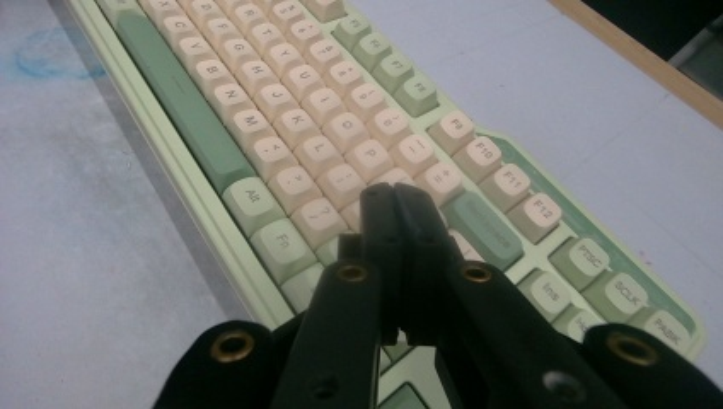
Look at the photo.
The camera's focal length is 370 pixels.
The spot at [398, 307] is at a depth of 7.9 cm.
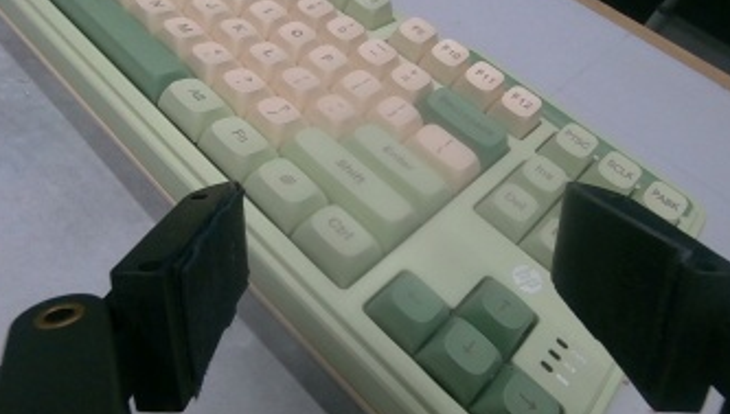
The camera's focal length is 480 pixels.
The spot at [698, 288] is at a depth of 6.7 cm.
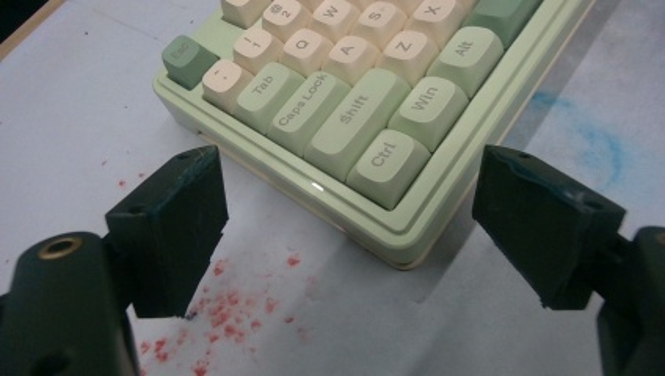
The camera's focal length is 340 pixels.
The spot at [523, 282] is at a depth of 10.3 cm.
